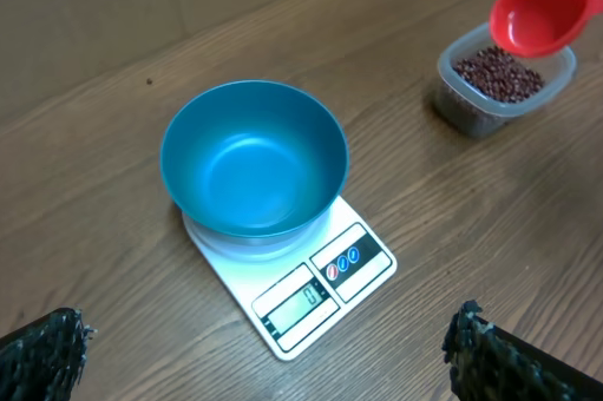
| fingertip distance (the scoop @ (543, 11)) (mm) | 341 |
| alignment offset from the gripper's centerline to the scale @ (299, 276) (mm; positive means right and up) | (27, -160) |
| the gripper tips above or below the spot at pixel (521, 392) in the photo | above |
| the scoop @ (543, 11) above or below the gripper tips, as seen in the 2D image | above |
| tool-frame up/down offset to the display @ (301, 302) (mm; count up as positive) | -176 |
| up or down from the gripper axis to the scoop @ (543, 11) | up |
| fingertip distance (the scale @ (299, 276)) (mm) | 279 |
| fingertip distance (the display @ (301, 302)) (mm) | 274 |
